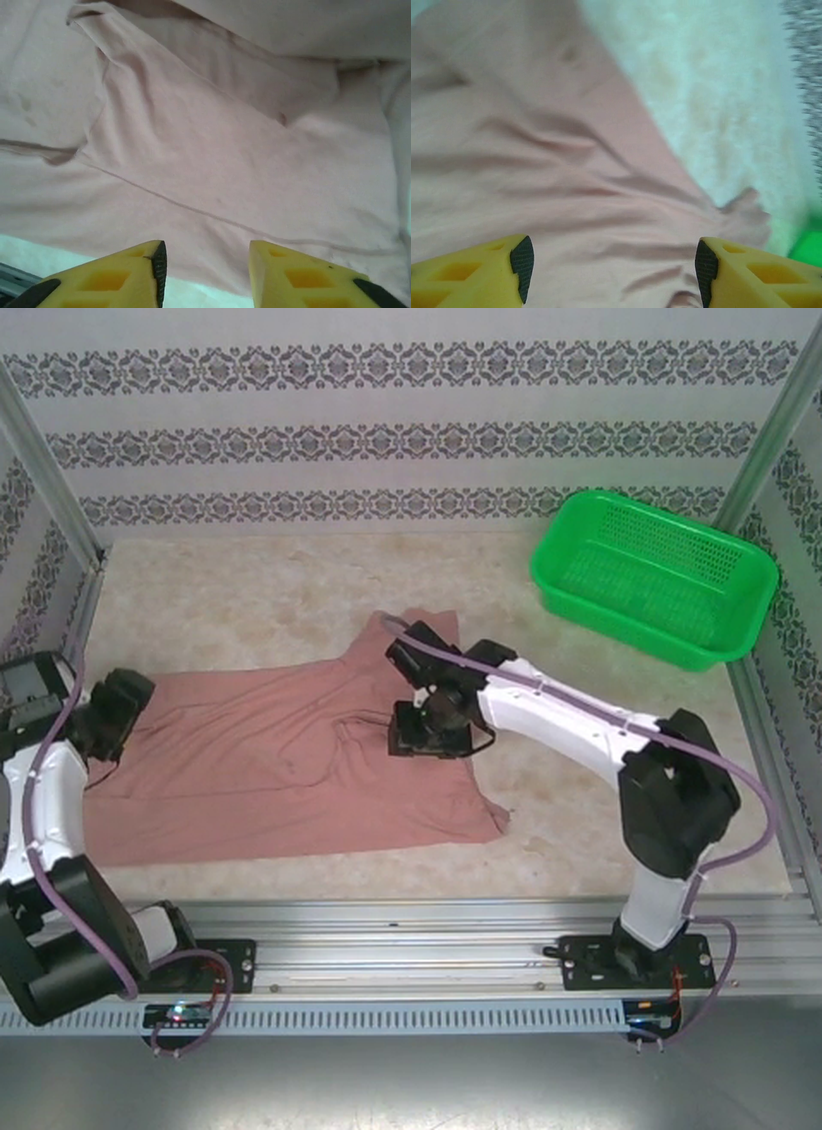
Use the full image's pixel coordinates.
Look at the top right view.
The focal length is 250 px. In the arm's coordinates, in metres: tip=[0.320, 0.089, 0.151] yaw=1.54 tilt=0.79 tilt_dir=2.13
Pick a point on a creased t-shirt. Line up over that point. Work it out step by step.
Creased t-shirt: pixel (540, 161)
Spot straight below the gripper: (503, 193)
Gap right in the image ≈ 0.029 m
Gap up in the image ≈ 0.023 m
Image right, in the arm's axes = (cos(yaw), sin(yaw)) = (cos(1.54), sin(1.54)) = (0.031, 1.000)
Image up, in the arm's axes = (-sin(yaw), cos(yaw)) = (-1.000, 0.031)
Move = gap right × image right + gap up × image up = 0.029 × (0.031, 1.000) + 0.023 × (-1.000, 0.031) = (-0.022, 0.030) m
New position = tip + move = (0.320, 0.089) + (-0.022, 0.030) = (0.298, 0.119) m
Length of the move = √((-0.022)² + 0.030²) = 0.037 m
Already lined up (within 0.02 m)? 0.037 ≥ 0.02, so no
